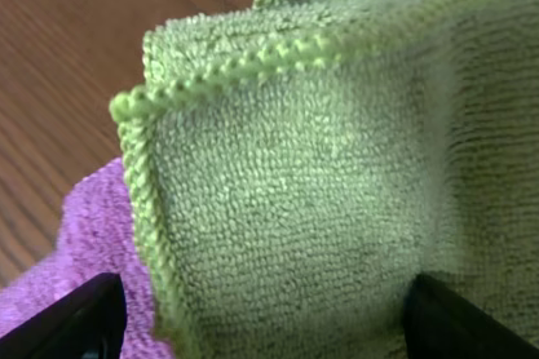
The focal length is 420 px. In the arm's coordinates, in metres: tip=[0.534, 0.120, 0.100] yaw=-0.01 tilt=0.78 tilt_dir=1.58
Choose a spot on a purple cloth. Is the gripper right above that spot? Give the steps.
Purple cloth: pixel (96, 248)
Spot straight below the gripper: (257, 296)
Error right in the picture ≈ -0.040 m
Error up in the picture ≈ 0.011 m
Picture right, in the arm's axes = (cos(yaw), sin(yaw)) = (cos(-0.01), sin(-0.01)) = (1.000, -0.010)
Picture up, in the arm's axes = (-sin(yaw), cos(yaw)) = (0.010, 1.000)
Move = error right × picture right + error up × picture up = -0.040 × (1.000, -0.010) + 0.011 × (0.010, 1.000) = (-0.040, 0.011) m
New position = tip + move = (0.534, 0.120) + (-0.040, 0.011) = (0.494, 0.131) m
Length of the move = √((-0.040)² + 0.011²) = 0.041 m
Lined up (within 0.02 m)? 0.041 ≥ 0.02, so no
